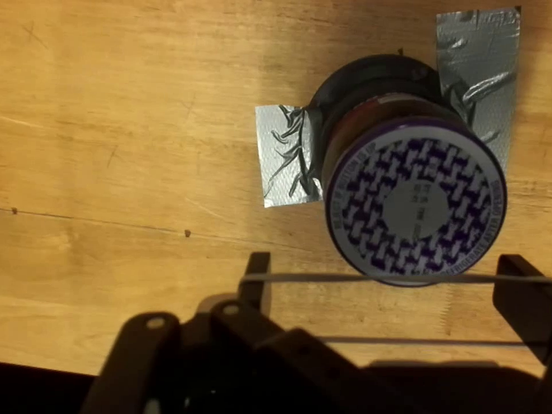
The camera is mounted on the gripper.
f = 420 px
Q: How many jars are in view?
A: Just one.
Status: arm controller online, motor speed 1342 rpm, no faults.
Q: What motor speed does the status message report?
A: The reported motor speed is 1342 rpm.
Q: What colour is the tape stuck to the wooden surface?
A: The tape is silver-grey.
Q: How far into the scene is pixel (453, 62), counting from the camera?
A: 25cm
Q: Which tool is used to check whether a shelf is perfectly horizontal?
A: A spirit level.
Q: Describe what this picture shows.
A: A jar with a purple and white patterned lid stands on a wooden surface between pieces of tape, with dark gripper parts in the foreground.
